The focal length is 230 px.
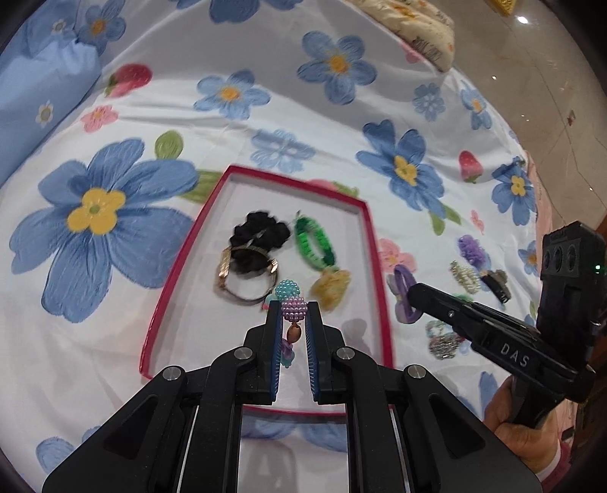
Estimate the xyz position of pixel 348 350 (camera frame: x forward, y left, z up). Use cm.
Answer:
(7.9, -2.0, -3.7)

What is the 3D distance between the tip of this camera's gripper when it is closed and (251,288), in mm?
109

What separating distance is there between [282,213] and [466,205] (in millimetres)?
592

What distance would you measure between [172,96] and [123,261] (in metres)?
0.342

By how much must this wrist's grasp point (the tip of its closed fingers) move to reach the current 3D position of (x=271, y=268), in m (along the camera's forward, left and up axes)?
(0.112, 0.022, 0.015)

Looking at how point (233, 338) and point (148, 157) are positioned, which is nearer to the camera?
point (233, 338)

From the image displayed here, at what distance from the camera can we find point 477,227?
1.740 feet

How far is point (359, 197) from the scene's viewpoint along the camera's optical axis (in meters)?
0.378

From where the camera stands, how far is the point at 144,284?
7.43 inches

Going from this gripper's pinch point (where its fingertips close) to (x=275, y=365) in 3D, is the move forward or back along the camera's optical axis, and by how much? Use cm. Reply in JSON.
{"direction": "back", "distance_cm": 5.4}

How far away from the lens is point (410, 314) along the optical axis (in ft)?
0.540

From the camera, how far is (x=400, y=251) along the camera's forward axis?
1.106ft

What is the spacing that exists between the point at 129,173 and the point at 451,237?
599 millimetres

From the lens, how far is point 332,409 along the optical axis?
17.1 centimetres

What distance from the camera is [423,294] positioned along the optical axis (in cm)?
15.4

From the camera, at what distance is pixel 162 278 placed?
0.201 metres

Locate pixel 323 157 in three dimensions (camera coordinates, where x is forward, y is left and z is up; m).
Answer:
(0.406, -0.056, 0.170)

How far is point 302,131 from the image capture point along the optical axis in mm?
414

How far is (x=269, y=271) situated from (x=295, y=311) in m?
0.135

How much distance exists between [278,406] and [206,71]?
547mm

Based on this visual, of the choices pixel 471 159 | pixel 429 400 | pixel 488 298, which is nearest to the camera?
pixel 429 400

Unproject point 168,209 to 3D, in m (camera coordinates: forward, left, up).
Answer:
(0.246, 0.147, 0.047)

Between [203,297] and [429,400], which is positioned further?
[203,297]

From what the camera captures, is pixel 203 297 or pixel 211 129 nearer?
pixel 203 297

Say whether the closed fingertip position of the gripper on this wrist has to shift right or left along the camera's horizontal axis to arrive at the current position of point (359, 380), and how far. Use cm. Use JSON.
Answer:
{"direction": "right", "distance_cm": 2.1}

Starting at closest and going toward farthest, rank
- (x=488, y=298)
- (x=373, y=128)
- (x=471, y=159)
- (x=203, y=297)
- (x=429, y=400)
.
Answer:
1. (x=429, y=400)
2. (x=203, y=297)
3. (x=488, y=298)
4. (x=373, y=128)
5. (x=471, y=159)

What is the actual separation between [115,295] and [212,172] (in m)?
0.215
